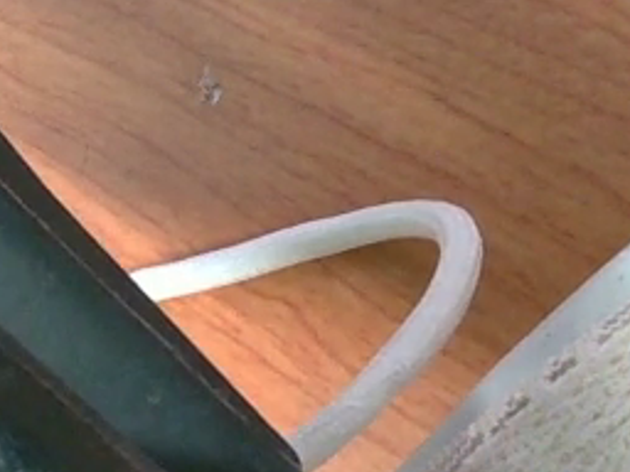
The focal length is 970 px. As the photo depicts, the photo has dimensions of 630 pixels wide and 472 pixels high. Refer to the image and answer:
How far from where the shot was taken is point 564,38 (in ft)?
0.46

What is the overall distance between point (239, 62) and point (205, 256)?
34mm

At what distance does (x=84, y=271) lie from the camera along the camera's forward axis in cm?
7.9

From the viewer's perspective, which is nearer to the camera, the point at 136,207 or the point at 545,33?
the point at 545,33

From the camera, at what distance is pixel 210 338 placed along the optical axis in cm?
15.8

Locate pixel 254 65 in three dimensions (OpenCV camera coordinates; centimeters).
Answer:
(-1.0, -2.8, 16.6)

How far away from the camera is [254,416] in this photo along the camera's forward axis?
0.08 metres

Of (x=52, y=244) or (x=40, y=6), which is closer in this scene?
(x=52, y=244)

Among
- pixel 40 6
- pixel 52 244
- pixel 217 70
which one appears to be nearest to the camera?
pixel 52 244

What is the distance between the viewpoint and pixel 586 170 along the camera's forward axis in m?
0.14

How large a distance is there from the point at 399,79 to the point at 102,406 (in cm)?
8.7

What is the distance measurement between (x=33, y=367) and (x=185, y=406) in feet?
0.07

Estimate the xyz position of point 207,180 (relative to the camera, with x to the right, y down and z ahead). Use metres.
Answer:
(-0.018, -0.009, 0.165)

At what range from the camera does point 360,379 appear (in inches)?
4.86

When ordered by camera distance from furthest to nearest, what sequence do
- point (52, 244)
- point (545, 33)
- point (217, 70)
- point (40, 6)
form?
point (40, 6) > point (217, 70) > point (545, 33) > point (52, 244)

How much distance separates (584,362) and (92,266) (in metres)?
0.04

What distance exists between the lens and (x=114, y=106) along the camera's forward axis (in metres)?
0.18

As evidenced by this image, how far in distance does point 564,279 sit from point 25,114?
110 millimetres

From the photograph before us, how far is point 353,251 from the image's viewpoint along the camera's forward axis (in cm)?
14.9

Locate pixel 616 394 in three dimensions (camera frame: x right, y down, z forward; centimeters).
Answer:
(2.5, 1.3, 8.0)

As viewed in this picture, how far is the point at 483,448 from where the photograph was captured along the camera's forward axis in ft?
0.28

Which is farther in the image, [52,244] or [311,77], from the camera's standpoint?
[311,77]
